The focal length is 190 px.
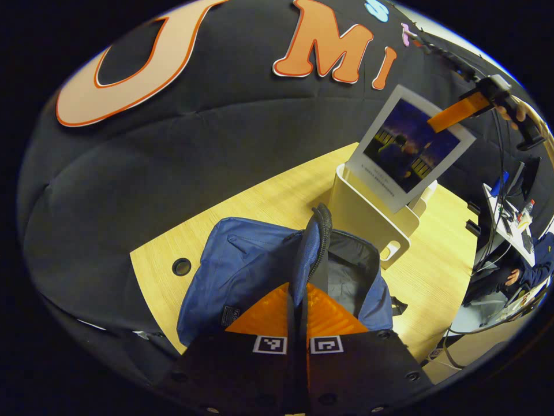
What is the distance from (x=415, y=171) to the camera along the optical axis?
0.216 metres

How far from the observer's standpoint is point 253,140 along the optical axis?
1.481 feet

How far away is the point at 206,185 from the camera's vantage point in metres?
0.464

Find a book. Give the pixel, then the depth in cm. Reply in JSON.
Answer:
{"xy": [413, 148], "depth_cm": 20.3}

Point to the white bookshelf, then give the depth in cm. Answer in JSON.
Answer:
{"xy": [367, 217], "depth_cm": 36.6}

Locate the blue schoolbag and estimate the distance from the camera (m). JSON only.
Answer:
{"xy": [246, 271], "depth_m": 0.295}

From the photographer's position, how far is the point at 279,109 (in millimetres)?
410

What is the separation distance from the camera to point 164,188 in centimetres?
37.3

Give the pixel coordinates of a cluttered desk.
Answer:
[511,214]

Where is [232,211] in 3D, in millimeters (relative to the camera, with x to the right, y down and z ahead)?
(-135, 13, 546)

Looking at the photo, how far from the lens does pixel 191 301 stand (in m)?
0.242

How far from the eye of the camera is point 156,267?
0.400m

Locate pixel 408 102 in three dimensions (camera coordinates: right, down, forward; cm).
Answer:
(18.6, -17.7, 17.4)

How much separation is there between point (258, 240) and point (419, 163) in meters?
0.313

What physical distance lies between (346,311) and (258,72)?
43.9 centimetres

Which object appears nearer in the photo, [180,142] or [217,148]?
[180,142]

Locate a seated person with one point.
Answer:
[545,259]

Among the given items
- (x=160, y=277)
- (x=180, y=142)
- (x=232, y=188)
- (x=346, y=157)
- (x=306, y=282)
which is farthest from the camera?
(x=346, y=157)

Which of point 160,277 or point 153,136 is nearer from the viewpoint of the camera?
point 153,136

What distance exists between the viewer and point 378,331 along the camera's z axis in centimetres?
5.8

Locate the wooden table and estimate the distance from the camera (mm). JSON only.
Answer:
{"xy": [269, 196], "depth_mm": 594}

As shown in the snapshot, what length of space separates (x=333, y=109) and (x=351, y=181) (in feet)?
1.059

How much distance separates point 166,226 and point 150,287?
0.201m
